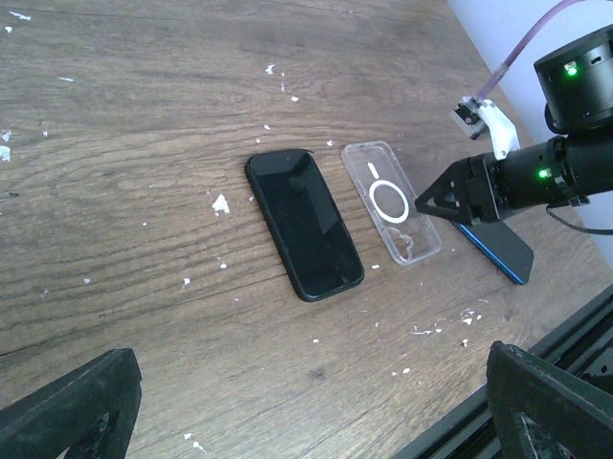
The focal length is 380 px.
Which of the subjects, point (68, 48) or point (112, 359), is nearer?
point (112, 359)

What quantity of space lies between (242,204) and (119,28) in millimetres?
215

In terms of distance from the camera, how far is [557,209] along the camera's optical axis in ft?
2.02

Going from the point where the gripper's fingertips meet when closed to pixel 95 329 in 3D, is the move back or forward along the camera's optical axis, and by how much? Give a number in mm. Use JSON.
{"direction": "forward", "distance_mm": 159}

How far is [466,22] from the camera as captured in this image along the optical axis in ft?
2.58

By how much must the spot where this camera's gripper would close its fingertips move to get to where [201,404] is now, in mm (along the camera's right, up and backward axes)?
(-78, -88, -171)

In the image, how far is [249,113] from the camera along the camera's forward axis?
1.297ft

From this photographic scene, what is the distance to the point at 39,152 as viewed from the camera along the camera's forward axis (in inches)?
11.18

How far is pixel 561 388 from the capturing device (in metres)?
0.07

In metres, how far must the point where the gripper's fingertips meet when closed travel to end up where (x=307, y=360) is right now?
0.23

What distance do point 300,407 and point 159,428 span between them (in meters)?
0.10

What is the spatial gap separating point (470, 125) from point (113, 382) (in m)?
0.38

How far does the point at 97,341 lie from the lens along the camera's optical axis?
0.827 feet

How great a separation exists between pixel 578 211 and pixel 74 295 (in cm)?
78.7

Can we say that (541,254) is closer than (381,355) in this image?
No

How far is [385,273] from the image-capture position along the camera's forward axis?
392mm

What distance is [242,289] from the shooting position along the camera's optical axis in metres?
0.31

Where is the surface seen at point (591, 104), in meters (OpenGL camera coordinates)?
(0.210, 0.096, -0.277)

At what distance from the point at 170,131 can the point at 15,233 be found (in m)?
0.15

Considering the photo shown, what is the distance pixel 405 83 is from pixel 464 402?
434 millimetres

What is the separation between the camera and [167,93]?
359 millimetres

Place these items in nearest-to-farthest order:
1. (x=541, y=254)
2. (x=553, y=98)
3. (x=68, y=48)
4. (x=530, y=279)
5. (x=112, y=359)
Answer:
(x=112, y=359) < (x=553, y=98) < (x=68, y=48) < (x=530, y=279) < (x=541, y=254)

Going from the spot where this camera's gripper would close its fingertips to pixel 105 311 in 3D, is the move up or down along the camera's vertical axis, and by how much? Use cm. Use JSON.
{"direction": "down", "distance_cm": 2.1}

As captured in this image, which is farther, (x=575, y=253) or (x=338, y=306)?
(x=575, y=253)

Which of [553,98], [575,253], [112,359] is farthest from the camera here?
[575,253]

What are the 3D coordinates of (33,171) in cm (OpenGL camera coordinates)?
(-20.7, 4.6, -27.6)

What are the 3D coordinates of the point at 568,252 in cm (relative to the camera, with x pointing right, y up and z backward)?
(40.0, -3.1, -57.5)
